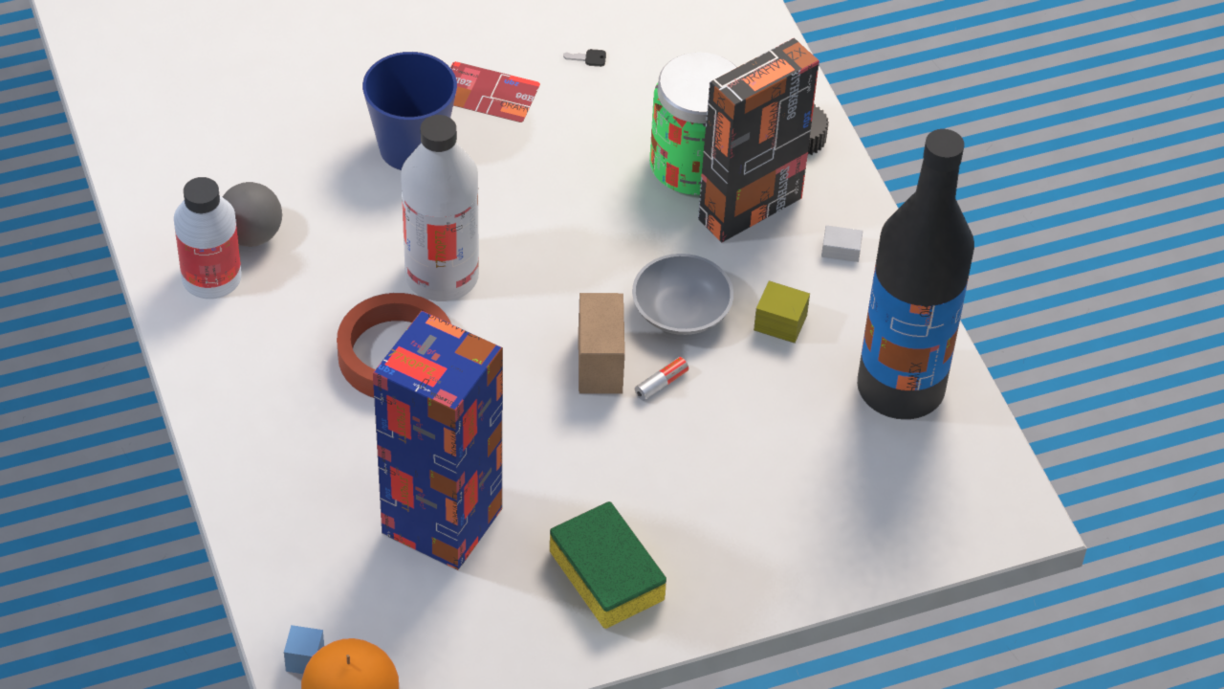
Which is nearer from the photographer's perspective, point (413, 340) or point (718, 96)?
point (413, 340)

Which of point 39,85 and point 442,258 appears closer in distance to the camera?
point 442,258

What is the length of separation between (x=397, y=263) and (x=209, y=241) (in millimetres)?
177

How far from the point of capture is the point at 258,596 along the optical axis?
2245 millimetres

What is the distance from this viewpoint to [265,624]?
2.228 metres

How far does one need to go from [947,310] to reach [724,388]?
0.222m

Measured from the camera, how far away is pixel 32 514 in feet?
10.917

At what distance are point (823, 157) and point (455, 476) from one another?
57.4 cm

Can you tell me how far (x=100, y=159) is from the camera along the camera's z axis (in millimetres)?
2534

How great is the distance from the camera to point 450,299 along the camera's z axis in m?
2.442

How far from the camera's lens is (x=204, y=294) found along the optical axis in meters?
2.431

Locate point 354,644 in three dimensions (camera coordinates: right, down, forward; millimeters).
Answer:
(-196, 228, 2143)

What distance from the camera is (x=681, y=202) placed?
8.279 feet

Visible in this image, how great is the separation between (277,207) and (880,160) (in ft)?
4.715

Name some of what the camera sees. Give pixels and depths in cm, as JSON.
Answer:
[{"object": "battery", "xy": [662, 378], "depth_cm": 238.0}]

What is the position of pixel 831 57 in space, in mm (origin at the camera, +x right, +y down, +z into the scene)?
(300, -391, 3845)

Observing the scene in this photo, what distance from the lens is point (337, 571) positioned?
2262 millimetres
